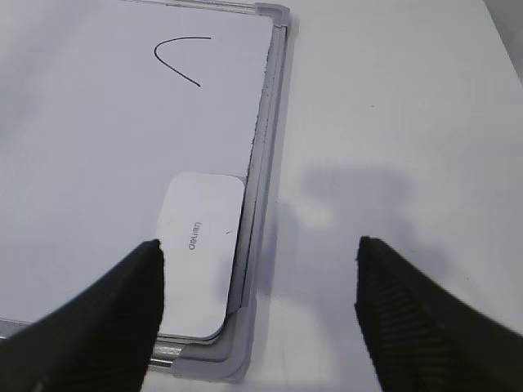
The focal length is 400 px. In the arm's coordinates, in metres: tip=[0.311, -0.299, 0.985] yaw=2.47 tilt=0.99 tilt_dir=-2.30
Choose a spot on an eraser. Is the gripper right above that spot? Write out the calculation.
Eraser: pixel (198, 253)
Going straight down, the gripper lands at: (235, 359)
Gap right in the picture: about -0.027 m
Gap up in the picture: about 0.066 m
Picture right, in the arm's axes = (cos(yaw), sin(yaw)) = (cos(2.47), sin(2.47)) = (-0.783, 0.622)
Picture up, in the arm's axes = (-sin(yaw), cos(yaw)) = (-0.622, -0.783)
Move = gap right * picture right + gap up * picture up = -0.027 * (-0.783, 0.622) + 0.066 * (-0.622, -0.783) = (-0.020, -0.068) m
Goal = tip + move = (0.311, -0.299) + (-0.020, -0.068) = (0.291, -0.367) m
Length of the move = sqrt((-0.020)^2 + (-0.068)^2) = 0.071 m
Lined up (within 0.02 m)? 0.071 >= 0.02, so no
